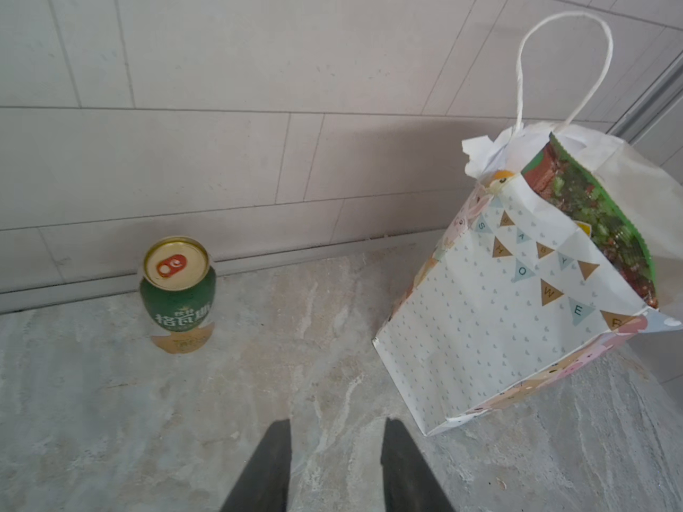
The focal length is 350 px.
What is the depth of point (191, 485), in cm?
31.4
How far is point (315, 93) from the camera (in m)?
0.346
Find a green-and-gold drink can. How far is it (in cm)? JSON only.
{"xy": [178, 282], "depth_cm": 30.6}
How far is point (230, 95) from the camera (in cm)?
31.9
